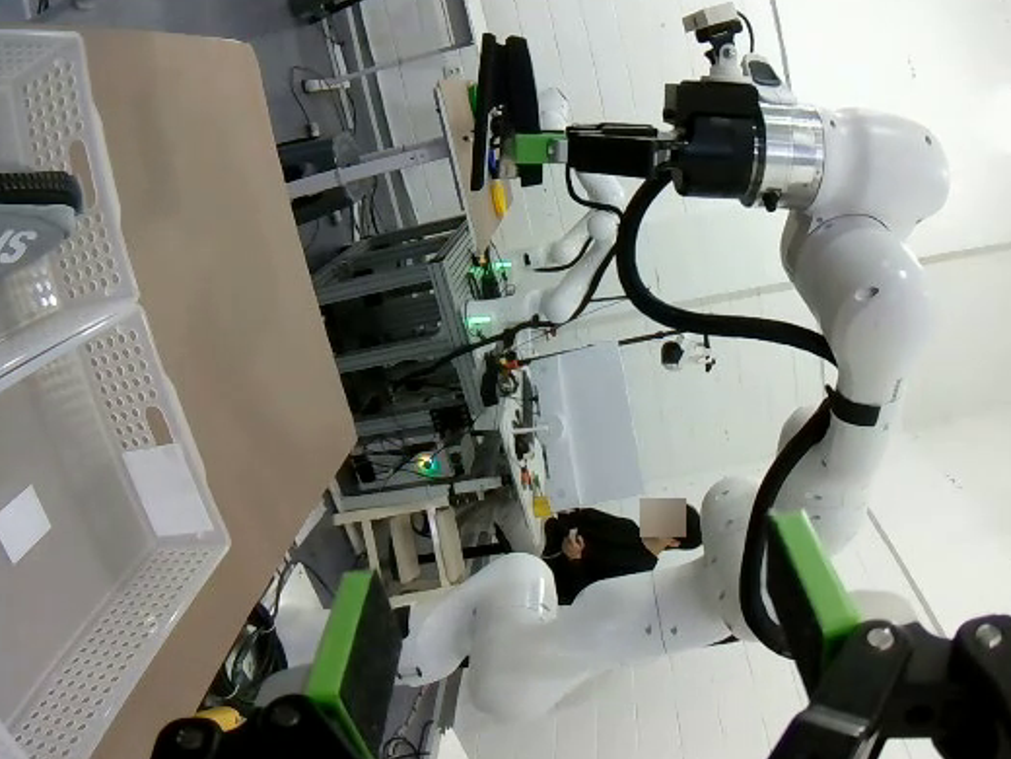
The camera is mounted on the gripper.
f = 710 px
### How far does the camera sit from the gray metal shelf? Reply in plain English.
Roughly 247.5cm.

